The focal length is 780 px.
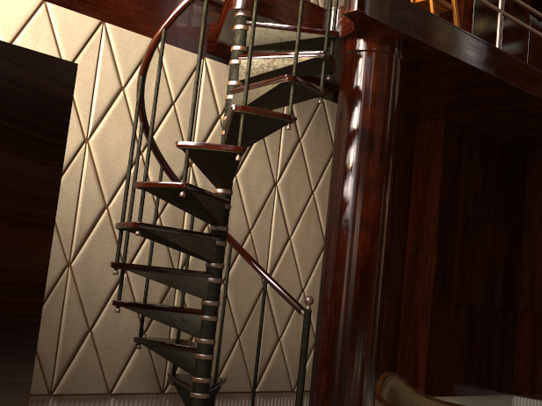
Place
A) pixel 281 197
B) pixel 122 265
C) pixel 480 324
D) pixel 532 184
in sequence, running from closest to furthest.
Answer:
pixel 122 265, pixel 281 197, pixel 480 324, pixel 532 184

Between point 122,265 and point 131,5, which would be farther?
point 131,5

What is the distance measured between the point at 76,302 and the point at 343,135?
1472mm

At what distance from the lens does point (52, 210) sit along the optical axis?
7.46ft

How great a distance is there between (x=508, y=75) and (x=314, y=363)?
1.91m

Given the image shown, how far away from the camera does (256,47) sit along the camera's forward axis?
3.63 m

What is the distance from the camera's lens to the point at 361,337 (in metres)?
3.56

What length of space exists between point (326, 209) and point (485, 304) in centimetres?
152

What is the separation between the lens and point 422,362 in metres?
5.01

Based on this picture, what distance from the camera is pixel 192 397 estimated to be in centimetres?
341

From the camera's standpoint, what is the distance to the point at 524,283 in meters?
5.71

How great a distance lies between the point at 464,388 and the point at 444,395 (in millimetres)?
215

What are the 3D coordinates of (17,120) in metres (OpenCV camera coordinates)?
(-0.71, -0.23, 2.21)

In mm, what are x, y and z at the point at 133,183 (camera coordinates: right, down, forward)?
(-635, -90, 3620)

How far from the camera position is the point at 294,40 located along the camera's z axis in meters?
3.60

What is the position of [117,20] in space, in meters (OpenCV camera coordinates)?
(-0.77, -0.92, 3.93)

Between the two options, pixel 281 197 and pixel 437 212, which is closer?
pixel 281 197

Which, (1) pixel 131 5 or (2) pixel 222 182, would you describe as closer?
(2) pixel 222 182

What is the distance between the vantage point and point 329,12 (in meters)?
3.45

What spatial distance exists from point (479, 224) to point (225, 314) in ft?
6.97

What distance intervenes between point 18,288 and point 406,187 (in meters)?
3.47

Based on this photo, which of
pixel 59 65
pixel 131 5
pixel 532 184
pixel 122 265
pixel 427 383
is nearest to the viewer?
pixel 59 65

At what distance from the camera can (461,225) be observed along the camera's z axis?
17.3 feet
